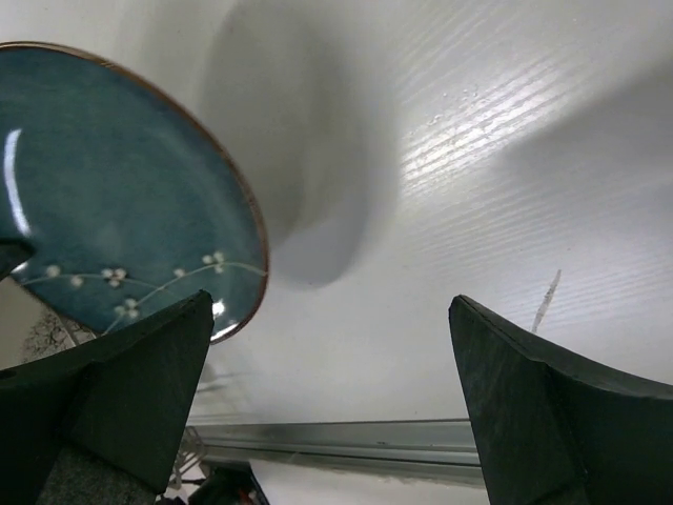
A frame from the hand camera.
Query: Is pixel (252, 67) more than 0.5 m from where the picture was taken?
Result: no
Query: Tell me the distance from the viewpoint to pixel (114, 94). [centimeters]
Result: roughly 20.6 cm
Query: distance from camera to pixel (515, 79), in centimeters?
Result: roughly 19.2 cm
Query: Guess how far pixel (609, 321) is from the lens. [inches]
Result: roughly 8.1 in
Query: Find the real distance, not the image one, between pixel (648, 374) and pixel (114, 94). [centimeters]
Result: roughly 30.3 cm
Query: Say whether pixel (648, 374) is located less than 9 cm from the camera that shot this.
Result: no
